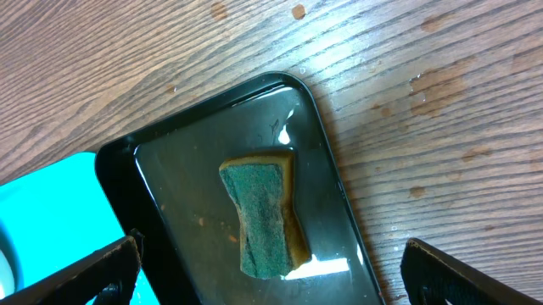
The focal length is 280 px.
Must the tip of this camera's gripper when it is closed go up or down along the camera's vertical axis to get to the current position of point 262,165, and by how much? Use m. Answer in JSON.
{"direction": "up", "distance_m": 0.025}

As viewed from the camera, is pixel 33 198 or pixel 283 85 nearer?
pixel 283 85

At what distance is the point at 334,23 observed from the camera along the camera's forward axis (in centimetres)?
18.9

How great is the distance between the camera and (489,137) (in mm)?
181

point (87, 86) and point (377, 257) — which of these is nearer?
point (377, 257)

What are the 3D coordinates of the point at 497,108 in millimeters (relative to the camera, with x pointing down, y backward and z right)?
(-28, -176, 148)

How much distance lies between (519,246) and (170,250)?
28.2 centimetres

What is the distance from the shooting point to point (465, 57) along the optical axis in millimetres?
174

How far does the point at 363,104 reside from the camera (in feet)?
0.645

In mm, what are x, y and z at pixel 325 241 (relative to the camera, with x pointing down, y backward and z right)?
(74, -228, 47)

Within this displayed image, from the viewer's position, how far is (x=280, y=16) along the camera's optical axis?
0.647 ft

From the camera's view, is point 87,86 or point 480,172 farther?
point 87,86

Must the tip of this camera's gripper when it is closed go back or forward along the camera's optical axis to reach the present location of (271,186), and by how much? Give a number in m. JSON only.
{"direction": "forward", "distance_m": 0.107}

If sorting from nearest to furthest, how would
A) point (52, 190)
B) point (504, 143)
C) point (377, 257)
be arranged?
point (504, 143) < point (377, 257) < point (52, 190)

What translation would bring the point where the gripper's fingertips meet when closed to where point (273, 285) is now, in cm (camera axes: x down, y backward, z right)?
(8.9, -15.8, 0.4)

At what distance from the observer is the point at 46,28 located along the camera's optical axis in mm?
253

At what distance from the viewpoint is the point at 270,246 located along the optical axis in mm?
210

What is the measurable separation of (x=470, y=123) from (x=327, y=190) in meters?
0.107

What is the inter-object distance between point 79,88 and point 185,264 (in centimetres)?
19.9

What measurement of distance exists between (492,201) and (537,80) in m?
0.082

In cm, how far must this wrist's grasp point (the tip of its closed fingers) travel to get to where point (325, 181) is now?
12.9

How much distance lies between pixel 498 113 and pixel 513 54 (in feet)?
0.117

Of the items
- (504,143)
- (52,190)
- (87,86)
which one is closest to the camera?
(504,143)

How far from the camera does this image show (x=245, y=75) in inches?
8.44

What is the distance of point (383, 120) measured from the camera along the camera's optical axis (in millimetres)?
196

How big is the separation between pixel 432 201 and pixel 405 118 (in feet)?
0.214

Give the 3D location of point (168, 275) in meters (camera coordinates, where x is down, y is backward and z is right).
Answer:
(0.116, -0.255, -0.094)
